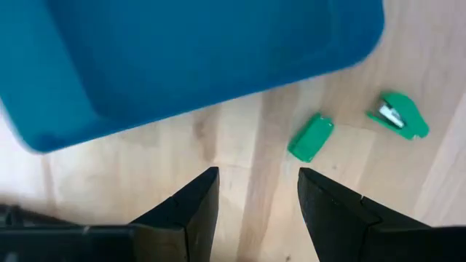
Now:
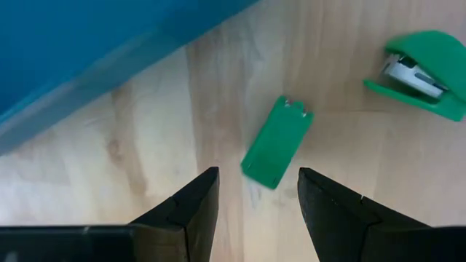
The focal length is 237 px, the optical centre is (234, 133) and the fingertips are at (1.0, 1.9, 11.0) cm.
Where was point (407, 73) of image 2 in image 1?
[387, 111]
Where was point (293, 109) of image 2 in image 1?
[324, 121]
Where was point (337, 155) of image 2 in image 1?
[345, 151]
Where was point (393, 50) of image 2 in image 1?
[382, 99]
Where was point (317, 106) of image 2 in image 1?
[338, 121]
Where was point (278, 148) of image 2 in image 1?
[313, 139]
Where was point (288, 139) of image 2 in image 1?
[319, 137]
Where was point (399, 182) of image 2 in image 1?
[377, 172]
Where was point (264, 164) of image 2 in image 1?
[303, 147]
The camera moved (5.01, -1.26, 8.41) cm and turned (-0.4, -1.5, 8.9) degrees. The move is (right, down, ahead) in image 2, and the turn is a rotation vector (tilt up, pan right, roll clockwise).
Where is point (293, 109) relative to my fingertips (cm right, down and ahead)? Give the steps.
In image 1: (324, 121)
Lens distortion: small
With the camera's turn undone = (324, 121) rotated by (0.4, 1.5, -8.9) degrees = (328, 105)
Shift in x = 328 - 293 = 35 px
Pixels from centre = 328 - 234 = 94 px
Depth = (focal length × move right - pixels from centre × move ahead) / shift = (237 × 5.01 - 94 × 8.41) / 35 = (1187.37 - 790.54) / 35 = 396.83 / 35 = 11.3 cm
Right of the camera = (x - centre x) × depth / focal length = (293 - 234) × 11.3 / 237 = 2.8 cm
Down from the camera = (y - centre y) × depth / focal length = (109 - 133) × 11.3 / 237 = -1.1 cm
From the fingertips = (right, down, depth) - fingertips = (2.8, -1.1, 11.3) - (1.0, 1.9, 11.0) = (1.8, -3.0, 0.3) cm
Would the fingertips close on that exact spot? no
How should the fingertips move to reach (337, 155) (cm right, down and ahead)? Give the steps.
In image 1: (345, 151)
Lens distortion: small
With the camera's turn undone = (345, 151) rotated by (0.4, 1.5, -8.9) degrees = (354, 131)
Shift in y = 131 - 155 = -24 px
Pixels from centre = 131 - 133 = -2 px
Depth = (focal length × move down - pixels from centre × move ahead) / shift = (237 × (-1.26) - (-2) × 8.41) / (-24) = (-298.62 - (-16.82)) / (-24) = -281.8 / (-24) = 11.7 cm
Right of the camera = (x - centre x) × depth / focal length = (337 - 234) × 11.7 / 237 = 5.1 cm
Down from the camera = (y - centre y) × depth / focal length = (155 - 133) × 11.7 / 237 = 1.1 cm
From the fingertips = (right, down, depth) - fingertips = (5.1, 1.1, 11.7) - (1.0, 1.9, 11.0) = (4.1, -0.8, 0.7) cm
Would the fingertips close on that exact spot? maybe
